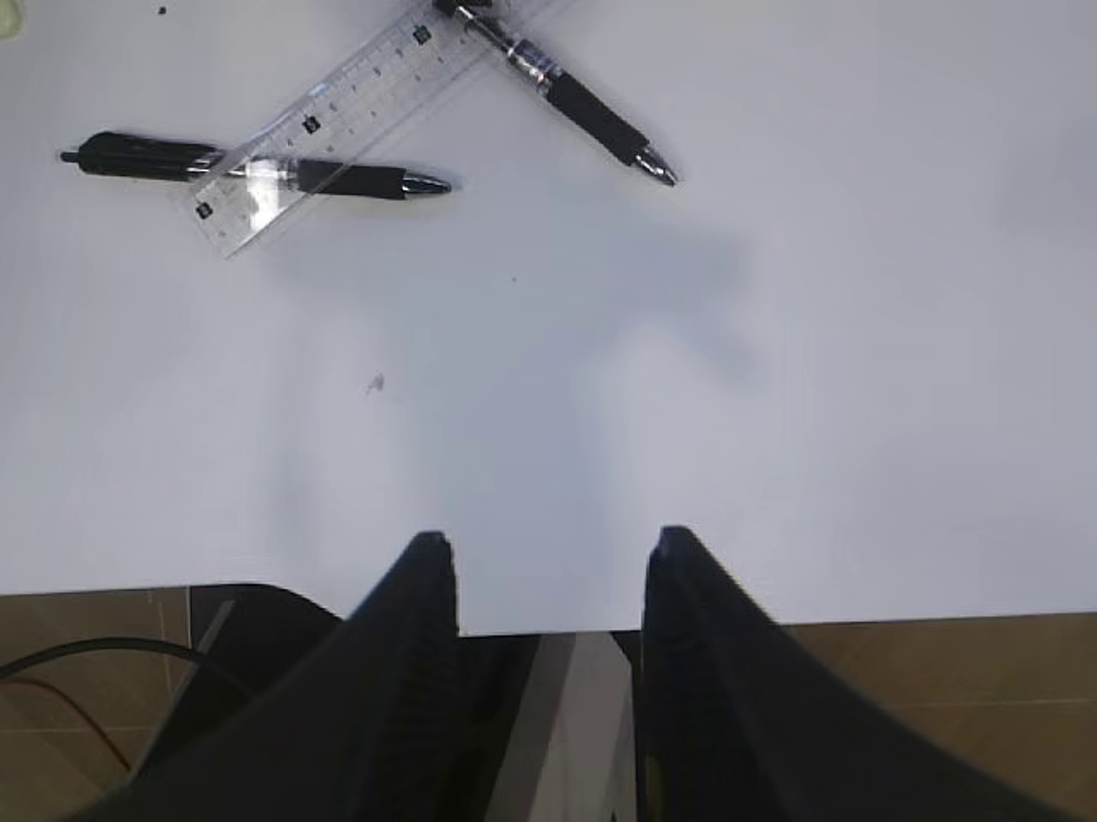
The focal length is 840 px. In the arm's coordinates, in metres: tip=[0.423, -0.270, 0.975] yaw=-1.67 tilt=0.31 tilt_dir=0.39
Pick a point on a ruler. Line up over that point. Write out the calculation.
Ruler: pixel (383, 89)
Going straight down, the gripper lands at: (609, 371)
Error right in the image ~ -0.080 m
Error up in the image ~ 0.098 m
Image right, in the arm's axes = (cos(yaw), sin(yaw)) = (cos(-1.67), sin(-1.67)) = (-0.099, -0.995)
Image up, in the arm's axes = (-sin(yaw), cos(yaw)) = (0.995, -0.099)
Move = error right * image right + error up * image up = -0.080 * (-0.099, -0.995) + 0.098 * (0.995, -0.099) = (0.105, 0.070) m
New position = tip + move = (0.423, -0.270) + (0.105, 0.070) = (0.528, -0.200) m
Length of the move = sqrt(0.105**2 + 0.070**2) = 0.126 m
Already lined up (within 0.02 m)? 0.126 >= 0.02, so no
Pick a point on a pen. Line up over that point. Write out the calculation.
Pen: pixel (535, 67)
Going straight down, the gripper lands at: (609, 371)
Error right in the image ~ -0.026 m
Error up in the image ~ 0.104 m
Image right, in the arm's axes = (cos(yaw), sin(yaw)) = (cos(-1.67), sin(-1.67)) = (-0.099, -0.995)
Image up, in the arm's axes = (-sin(yaw), cos(yaw)) = (0.995, -0.099)
Move = error right * image right + error up * image up = -0.026 * (-0.099, -0.995) + 0.104 * (0.995, -0.099) = (0.106, 0.016) m
New position = tip + move = (0.423, -0.270) + (0.106, 0.016) = (0.529, -0.254) m
Length of the move = sqrt(0.106**2 + 0.016**2) = 0.107 m
Already lined up (within 0.02 m)? 0.107 >= 0.02, so no
